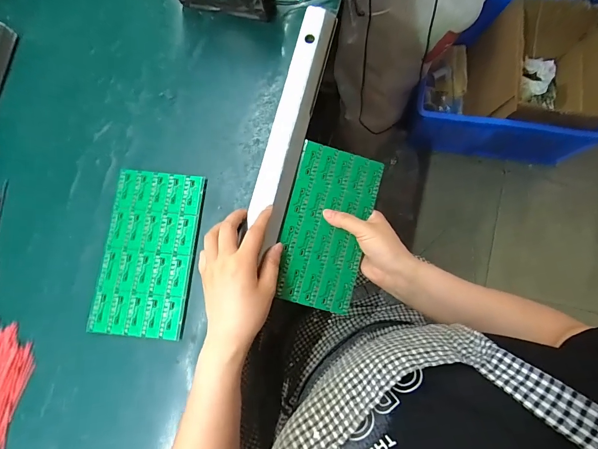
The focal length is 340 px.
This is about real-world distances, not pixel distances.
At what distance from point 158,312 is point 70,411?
5.38 inches

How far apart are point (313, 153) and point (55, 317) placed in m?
0.35

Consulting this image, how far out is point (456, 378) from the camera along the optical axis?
9.34 inches

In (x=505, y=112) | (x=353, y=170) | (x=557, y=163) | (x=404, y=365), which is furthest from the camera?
(x=557, y=163)

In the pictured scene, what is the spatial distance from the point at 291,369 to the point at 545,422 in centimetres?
33.7

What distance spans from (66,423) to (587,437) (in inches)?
18.64

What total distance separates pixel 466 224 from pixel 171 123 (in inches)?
36.96

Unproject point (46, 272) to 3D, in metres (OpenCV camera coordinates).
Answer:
(-0.296, 0.057, 0.430)

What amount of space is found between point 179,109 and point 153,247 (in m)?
0.18

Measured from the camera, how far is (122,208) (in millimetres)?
427

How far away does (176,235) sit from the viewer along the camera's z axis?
0.42 metres

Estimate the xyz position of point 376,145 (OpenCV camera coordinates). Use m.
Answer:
(0.268, -0.271, 1.137)

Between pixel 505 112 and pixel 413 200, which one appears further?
pixel 413 200

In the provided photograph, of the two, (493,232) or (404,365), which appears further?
(493,232)

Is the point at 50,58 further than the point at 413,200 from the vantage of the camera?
No

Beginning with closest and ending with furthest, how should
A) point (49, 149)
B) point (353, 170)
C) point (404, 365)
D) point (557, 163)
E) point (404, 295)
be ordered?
point (404, 365)
point (404, 295)
point (353, 170)
point (49, 149)
point (557, 163)

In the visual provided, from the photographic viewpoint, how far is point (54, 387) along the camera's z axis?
1.327ft

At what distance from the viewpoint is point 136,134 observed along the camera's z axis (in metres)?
0.45

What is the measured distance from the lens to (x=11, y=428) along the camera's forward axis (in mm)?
403

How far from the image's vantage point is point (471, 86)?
1.05 m

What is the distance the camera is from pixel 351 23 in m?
0.81

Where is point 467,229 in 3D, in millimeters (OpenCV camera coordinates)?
(549, 16, 1050)

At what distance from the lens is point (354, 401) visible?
0.837 feet
